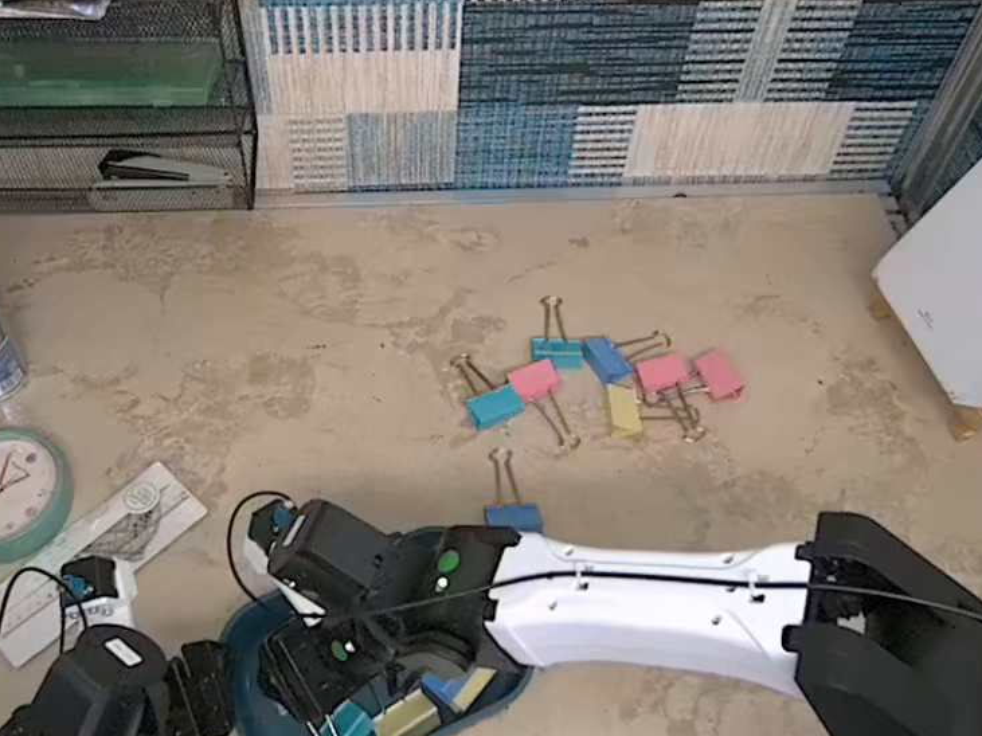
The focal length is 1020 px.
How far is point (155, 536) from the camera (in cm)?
95.4
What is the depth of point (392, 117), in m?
1.186
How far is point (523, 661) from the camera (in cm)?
59.4
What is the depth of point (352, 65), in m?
1.128
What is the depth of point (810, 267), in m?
1.168
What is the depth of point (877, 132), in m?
1.215
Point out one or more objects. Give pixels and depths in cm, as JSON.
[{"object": "black stapler on shelf", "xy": [118, 164], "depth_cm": 112.3}, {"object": "black wire shelf rack", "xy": [65, 58], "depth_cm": 108.5}]
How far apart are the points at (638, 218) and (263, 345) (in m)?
0.471
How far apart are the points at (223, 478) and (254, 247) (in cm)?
30.2
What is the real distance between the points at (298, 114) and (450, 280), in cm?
26.0
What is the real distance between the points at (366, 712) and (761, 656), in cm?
43.3
